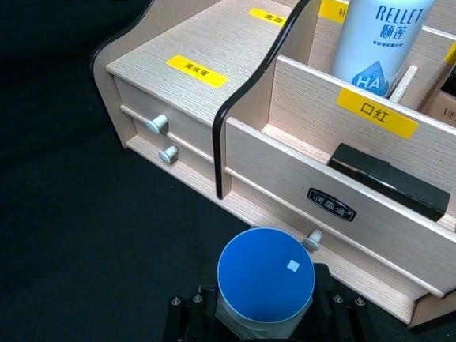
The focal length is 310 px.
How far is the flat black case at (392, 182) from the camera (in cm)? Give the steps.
Physical size ≈ 7.6 cm
Edges: (333, 153), (446, 209)
Size in pixels = sqrt((446 - 333)^2 + (209 - 153)^2) = 126 px
Distance from the camera = focal length * physical size / size in pixels = 310 * 7.6 / 126 = 18.7 cm
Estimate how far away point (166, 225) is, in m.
0.244
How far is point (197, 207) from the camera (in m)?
0.255
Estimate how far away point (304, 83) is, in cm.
20.7
